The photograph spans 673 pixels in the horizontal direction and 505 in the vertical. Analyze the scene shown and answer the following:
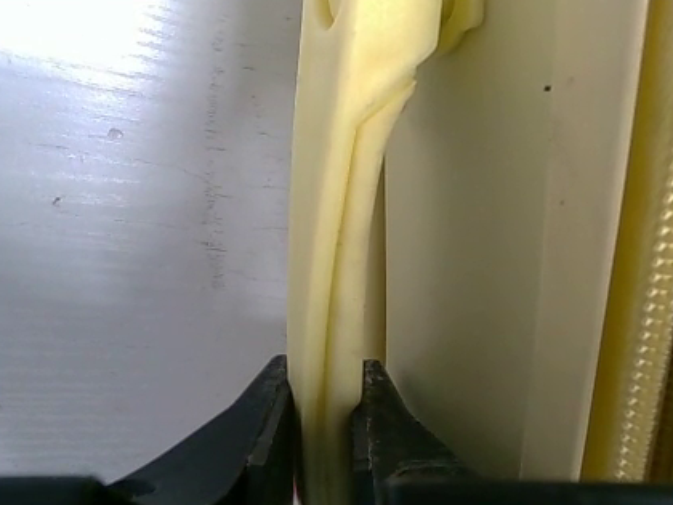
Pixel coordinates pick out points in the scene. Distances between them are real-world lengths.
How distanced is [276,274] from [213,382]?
0.118 feet

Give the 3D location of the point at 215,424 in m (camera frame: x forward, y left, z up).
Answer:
(0.099, 0.019, -0.028)

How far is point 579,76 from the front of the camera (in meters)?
0.10

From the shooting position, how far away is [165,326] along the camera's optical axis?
168 mm

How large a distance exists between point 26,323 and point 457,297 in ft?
0.34

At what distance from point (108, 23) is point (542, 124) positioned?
0.10 metres

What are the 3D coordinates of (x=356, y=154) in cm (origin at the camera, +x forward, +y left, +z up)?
(10.1, -0.3, 1.5)

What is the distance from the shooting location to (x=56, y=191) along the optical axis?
0.15 m

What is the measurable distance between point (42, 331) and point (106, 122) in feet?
0.17

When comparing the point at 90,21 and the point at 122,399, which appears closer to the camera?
the point at 90,21

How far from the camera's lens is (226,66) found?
6.16 inches

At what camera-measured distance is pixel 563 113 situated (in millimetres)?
98

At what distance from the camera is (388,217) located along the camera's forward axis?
14.5cm

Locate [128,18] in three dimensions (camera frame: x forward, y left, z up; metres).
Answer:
(0.145, 0.046, 0.052)

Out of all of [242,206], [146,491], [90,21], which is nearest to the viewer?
[146,491]

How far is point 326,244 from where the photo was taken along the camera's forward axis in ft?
0.34

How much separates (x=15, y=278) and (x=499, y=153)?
0.11m

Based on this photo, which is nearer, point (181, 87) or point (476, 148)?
point (476, 148)

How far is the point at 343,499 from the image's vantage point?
119 mm

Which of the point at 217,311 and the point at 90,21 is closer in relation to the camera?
the point at 90,21

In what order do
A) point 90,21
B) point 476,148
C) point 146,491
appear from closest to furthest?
point 146,491 → point 476,148 → point 90,21

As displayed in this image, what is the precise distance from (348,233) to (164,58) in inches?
2.92

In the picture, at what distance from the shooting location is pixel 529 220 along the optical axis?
10.6 cm
